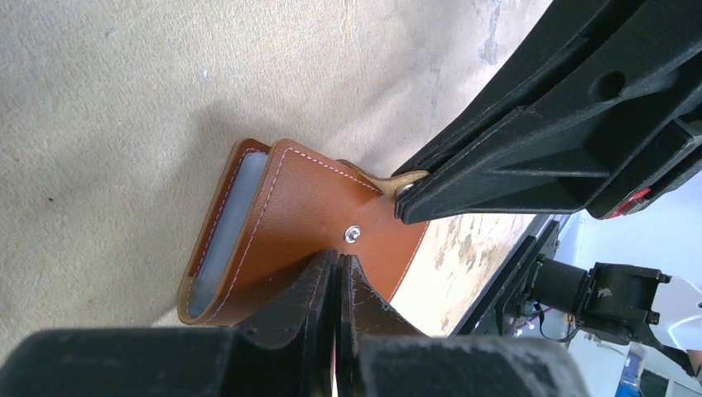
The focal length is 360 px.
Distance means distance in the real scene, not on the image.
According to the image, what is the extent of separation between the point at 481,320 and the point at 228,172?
35.2 centimetres

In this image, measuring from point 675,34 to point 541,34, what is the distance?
0.036 meters

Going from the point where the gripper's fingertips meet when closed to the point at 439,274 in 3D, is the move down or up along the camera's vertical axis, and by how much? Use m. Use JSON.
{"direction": "down", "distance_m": 0.037}

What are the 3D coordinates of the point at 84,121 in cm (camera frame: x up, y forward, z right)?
(2.3, 10.2, -7.9)

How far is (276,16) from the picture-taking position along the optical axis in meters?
0.137

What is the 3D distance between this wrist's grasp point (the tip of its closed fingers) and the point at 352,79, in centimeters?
8.8

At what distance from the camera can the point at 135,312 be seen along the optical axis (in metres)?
0.125

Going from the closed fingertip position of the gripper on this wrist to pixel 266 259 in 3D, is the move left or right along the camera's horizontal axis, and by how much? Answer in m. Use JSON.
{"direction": "left", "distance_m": 0.025}

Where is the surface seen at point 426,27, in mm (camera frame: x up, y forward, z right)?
(102, 208, 41)

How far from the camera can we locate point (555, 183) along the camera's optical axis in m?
0.153

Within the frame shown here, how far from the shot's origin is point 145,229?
12.1cm

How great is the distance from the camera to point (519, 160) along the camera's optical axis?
132 mm

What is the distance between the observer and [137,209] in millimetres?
118

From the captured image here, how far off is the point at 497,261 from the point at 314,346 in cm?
37.8

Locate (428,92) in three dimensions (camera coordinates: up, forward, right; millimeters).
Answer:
(69, 225, 45)

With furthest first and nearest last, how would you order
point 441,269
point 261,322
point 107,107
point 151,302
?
point 441,269 > point 151,302 > point 107,107 > point 261,322

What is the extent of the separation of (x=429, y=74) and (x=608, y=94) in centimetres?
12.8

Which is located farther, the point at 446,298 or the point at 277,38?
the point at 446,298

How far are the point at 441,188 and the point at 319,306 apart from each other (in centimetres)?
6.7

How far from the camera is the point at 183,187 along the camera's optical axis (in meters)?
0.127

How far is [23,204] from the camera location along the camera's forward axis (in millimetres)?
97

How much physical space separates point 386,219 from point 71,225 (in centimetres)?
11.8

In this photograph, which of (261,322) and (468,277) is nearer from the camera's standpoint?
(261,322)

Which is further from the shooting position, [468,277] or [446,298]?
[468,277]

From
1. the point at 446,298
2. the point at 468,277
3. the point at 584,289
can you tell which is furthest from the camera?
the point at 584,289

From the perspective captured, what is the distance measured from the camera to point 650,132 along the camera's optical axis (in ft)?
0.378

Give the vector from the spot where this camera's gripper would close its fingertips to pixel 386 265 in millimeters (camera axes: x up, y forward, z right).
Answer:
(-8, 33, 23)
